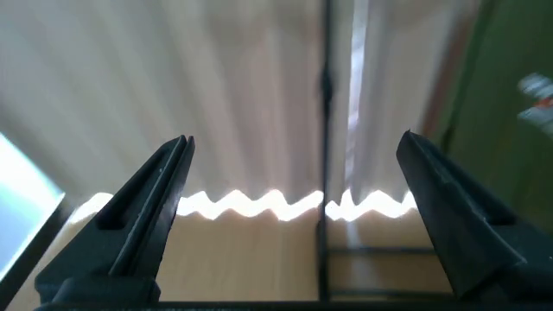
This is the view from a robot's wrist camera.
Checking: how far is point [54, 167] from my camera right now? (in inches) 51.7 inches
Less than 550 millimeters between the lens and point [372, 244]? no
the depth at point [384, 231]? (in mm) 1143 millimeters
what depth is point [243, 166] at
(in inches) 45.6 inches
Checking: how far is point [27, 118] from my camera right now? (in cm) 111.2 centimeters
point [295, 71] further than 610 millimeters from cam yes
